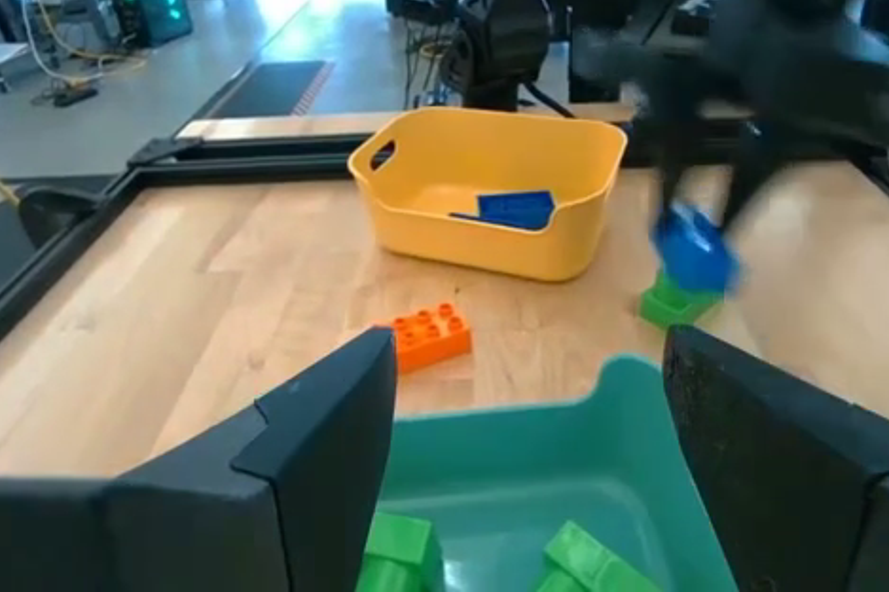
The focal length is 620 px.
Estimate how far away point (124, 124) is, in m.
3.062
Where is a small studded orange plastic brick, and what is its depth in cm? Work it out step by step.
Pixel: (431, 333)
Endpoints: (422, 310), (438, 360)
Size in pixels = √((438 - 422)² + (360 - 310)²) = 52 px
Physical size ≈ 3.5 cm
Distance from the camera = focal length · physical size / size in pixels = 620 · 3.5 / 52 = 41.7 cm
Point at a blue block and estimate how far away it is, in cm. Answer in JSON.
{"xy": [690, 247], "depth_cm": 34.4}
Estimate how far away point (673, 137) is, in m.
0.324
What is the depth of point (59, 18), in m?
3.895
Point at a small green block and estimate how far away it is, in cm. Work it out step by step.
Pixel: (670, 306)
Endpoints: (643, 292), (699, 314)
Size in pixels = √((699 - 643)² + (314 - 292)²) = 60 px
Physical size ≈ 4.0 cm
Distance from the camera = focal length · physical size / size in pixels = 620 · 4.0 / 60 = 41.3 cm
